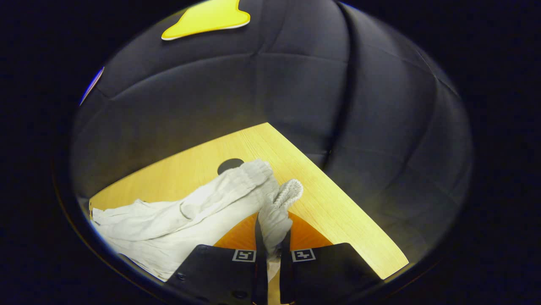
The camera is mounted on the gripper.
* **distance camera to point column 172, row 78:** 16.1cm
